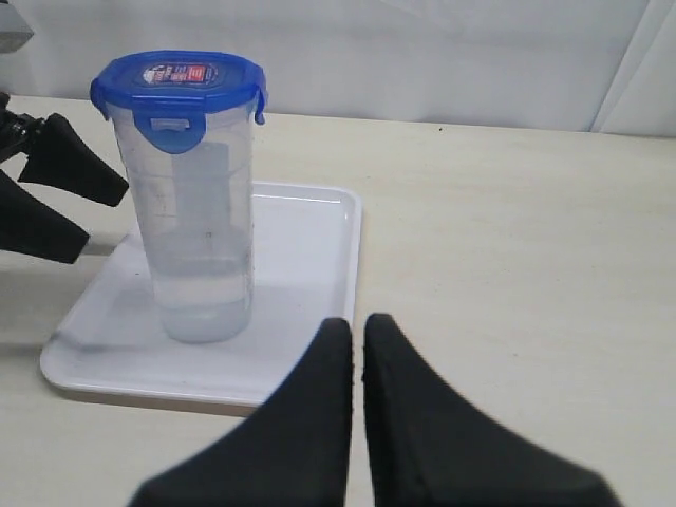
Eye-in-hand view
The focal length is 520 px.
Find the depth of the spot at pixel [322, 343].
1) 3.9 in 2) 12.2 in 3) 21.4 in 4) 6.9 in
1)
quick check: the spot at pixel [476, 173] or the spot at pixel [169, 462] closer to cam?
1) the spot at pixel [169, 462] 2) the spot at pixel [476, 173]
1)
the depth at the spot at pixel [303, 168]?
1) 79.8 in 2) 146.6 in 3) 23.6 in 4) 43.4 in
3)
